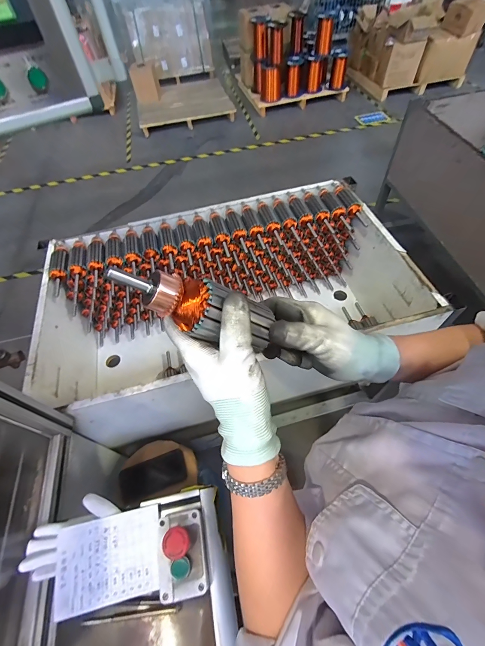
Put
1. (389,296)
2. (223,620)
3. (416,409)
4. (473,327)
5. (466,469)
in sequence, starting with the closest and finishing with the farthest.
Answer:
(466,469) < (416,409) < (473,327) < (223,620) < (389,296)

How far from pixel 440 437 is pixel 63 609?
21.69 inches

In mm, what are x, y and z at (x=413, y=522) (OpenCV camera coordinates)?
(116, 136, 199)

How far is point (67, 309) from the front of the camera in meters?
0.89

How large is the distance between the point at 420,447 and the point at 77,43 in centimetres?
75.2

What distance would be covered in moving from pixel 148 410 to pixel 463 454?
2.063 ft

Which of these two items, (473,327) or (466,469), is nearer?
(466,469)

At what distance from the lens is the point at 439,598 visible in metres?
0.16

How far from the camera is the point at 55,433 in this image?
1.819ft

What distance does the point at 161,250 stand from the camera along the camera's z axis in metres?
0.87

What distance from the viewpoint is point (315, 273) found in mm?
1093

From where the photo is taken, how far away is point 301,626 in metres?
0.21

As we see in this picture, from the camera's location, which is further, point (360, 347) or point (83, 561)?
point (83, 561)

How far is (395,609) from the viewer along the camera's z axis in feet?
0.53

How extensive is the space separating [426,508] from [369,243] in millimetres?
853

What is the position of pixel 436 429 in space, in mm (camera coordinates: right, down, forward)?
(147, 81, 221)

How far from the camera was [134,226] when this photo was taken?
950 millimetres

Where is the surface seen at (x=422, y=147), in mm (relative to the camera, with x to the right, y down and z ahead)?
(816, -795, 1327)

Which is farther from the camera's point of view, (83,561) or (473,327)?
(83,561)

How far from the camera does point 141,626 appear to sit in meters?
0.42

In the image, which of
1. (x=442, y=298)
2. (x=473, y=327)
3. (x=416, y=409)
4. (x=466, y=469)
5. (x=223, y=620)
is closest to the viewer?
(x=466, y=469)

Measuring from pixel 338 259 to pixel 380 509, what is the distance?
3.268 ft

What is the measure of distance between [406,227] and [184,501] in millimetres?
2049
